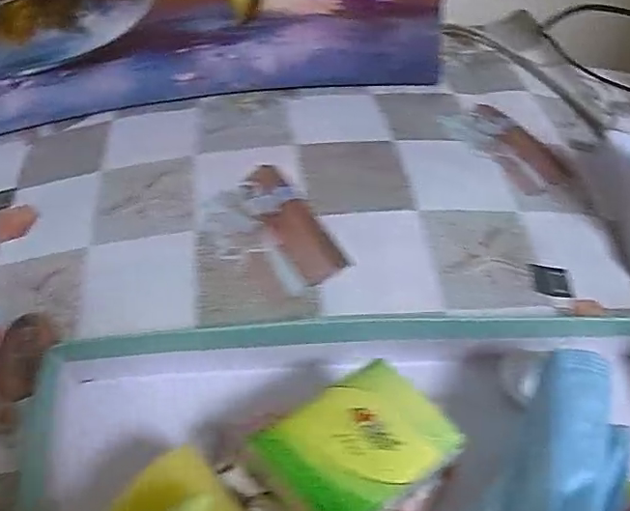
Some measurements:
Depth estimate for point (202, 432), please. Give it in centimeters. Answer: approx. 24.7 cm
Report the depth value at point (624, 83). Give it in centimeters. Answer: approx. 48.0 cm
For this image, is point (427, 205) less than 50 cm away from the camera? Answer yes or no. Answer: yes
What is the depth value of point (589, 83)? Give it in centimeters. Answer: approx. 46.2 cm
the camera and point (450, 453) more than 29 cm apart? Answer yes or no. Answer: no
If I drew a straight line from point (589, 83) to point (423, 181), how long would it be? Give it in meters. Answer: approx. 0.229 m
